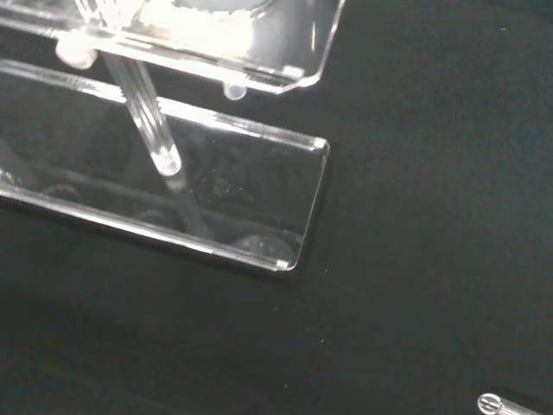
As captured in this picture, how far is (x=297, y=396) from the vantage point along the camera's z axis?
30.4 centimetres

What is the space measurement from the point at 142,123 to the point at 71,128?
0.098 metres

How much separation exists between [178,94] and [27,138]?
4.22 inches

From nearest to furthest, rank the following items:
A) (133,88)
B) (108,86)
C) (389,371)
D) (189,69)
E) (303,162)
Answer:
(189,69) → (133,88) → (389,371) → (303,162) → (108,86)

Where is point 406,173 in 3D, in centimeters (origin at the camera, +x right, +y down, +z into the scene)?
(8.7, -2.4, 35.9)

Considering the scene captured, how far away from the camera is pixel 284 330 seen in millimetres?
318

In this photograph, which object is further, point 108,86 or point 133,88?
point 108,86

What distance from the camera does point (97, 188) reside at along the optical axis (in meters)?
0.352

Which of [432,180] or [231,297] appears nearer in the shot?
[231,297]

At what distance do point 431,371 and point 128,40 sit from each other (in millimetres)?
245

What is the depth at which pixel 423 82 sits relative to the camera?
15.25 inches

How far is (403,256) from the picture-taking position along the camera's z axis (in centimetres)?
33.6

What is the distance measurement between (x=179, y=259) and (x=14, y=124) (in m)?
0.155

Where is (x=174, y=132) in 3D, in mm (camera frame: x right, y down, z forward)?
(-72, -53, 368)

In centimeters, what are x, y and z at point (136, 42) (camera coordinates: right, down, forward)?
(-4.7, -5.5, 17.7)

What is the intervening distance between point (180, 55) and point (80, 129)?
0.221 m

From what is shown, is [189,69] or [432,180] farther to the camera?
[432,180]

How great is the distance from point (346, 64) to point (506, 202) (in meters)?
0.150

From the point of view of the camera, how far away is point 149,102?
0.286 m

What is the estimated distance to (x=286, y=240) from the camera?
0.338 meters

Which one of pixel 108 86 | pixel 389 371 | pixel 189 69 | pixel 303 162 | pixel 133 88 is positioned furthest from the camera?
pixel 108 86

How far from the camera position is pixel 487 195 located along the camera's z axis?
353mm

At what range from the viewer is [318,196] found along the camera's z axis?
1.152 ft
